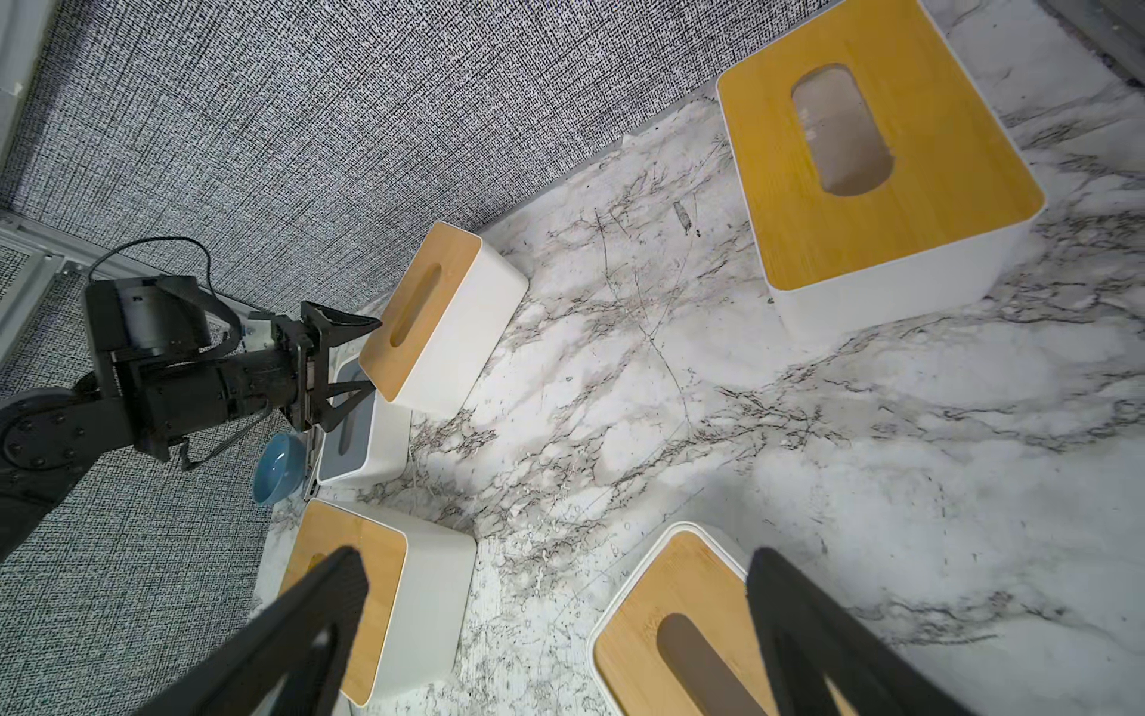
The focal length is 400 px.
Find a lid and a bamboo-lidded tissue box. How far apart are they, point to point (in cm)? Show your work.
Lid: pixel (435, 274), depth ≈ 50.0 cm
Bamboo-lidded tissue box: pixel (892, 192), depth ≈ 23.9 cm
Gap in the image plane ≈ 35.3 cm
Depth gap = 50.0 - 23.9 = 26.1 cm
Straight-line distance = √(gap in the image plane² + depth gap²) = √(35.3² + 26.1²) = 43.9 cm
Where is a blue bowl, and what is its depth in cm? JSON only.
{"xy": [280, 473], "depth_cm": 73.7}
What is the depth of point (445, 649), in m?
0.406
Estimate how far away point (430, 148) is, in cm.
54.7
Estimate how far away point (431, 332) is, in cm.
45.7
